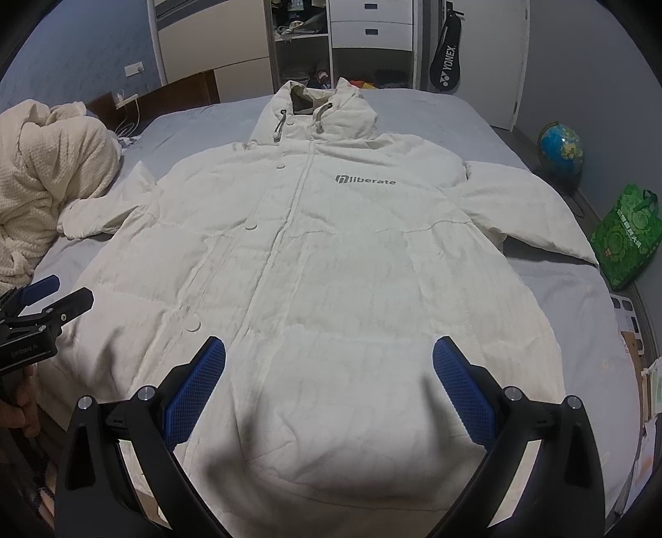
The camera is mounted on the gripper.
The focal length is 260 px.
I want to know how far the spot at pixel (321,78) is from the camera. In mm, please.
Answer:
Approximately 1434mm
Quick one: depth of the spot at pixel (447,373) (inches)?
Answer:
Approximately 3.8in
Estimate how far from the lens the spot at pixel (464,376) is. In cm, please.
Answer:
Approximately 8.0cm
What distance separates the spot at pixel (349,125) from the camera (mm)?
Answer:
Approximately 403mm
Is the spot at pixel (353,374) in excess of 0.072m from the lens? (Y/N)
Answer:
Y
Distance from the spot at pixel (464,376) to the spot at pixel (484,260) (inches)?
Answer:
Approximately 7.1in
